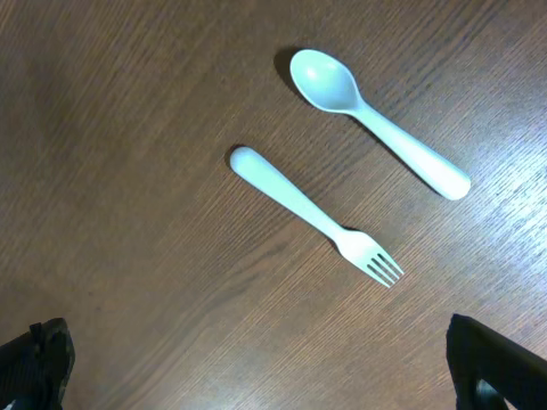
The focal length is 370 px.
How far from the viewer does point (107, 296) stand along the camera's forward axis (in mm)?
327

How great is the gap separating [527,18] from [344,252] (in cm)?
20.2

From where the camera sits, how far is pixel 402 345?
32.8cm

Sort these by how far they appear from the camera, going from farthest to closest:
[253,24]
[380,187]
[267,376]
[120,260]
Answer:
[267,376]
[120,260]
[380,187]
[253,24]

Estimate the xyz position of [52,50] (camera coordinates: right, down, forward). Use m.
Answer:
(-0.169, -0.119, 0.271)

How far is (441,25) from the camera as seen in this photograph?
0.26 m

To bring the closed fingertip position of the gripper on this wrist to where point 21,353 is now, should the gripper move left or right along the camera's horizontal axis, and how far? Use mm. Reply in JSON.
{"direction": "left", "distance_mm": 46}

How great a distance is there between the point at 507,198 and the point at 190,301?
268 mm

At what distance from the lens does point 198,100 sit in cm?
27.7

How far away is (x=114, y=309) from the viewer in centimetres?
33.0

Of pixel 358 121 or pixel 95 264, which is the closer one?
pixel 358 121

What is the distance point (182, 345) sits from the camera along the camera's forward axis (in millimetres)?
338

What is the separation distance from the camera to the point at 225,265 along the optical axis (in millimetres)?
314

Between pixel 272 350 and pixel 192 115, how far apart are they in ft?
0.71

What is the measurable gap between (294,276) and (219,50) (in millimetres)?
188

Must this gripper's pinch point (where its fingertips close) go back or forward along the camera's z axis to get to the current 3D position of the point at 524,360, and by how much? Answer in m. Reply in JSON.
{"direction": "back", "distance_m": 0.022}

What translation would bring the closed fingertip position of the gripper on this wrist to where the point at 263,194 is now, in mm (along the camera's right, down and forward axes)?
(-2, -43, 200)

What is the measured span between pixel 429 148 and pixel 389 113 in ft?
0.13

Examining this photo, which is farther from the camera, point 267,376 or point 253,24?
point 267,376

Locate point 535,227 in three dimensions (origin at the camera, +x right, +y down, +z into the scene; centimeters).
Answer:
(20.0, 1.7, 29.5)

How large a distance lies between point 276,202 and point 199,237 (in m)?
0.07

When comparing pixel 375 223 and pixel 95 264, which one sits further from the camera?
pixel 95 264

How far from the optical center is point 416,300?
1.036 ft

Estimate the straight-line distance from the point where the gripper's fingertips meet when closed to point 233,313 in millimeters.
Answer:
241

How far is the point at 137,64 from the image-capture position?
27.2cm

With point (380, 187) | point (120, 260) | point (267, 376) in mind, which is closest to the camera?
point (380, 187)

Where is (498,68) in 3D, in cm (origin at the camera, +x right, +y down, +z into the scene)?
(15.6, -9.5, 26.5)
